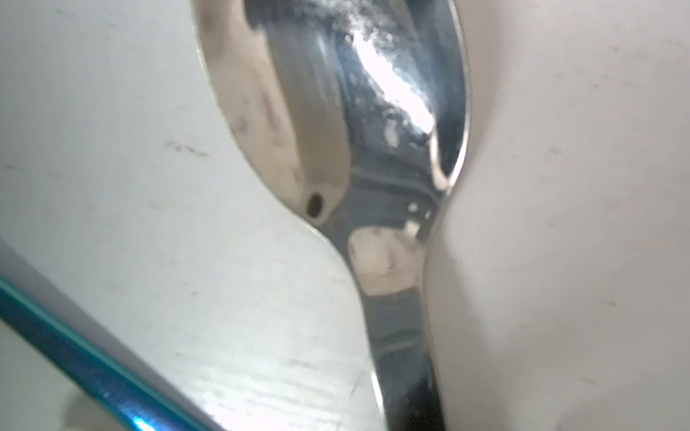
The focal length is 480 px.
Prompt: I'd like the distance from the camera to the spot at pixel <300, 399>. Tell me briefly.
Response: Looks like 10.3 cm.

Prompt: depth check: the spot at pixel <78, 250> vs the spot at pixel <689, 204>, which is farther
Answer in a sentence.
Response: The spot at pixel <78, 250> is further.

Prompt: What's the depth of the spot at pixel <447, 355> in this frame? Tell me briefly.
Response: Somewhere near 9.3 cm.

